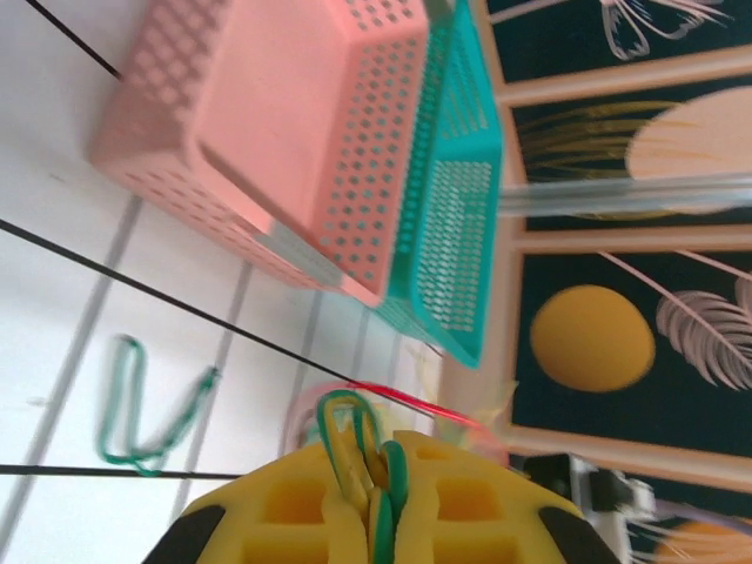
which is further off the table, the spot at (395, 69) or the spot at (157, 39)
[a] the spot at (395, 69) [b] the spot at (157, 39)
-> a
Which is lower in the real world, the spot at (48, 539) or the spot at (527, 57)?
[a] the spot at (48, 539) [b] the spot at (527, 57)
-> a
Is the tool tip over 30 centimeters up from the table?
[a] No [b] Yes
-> a
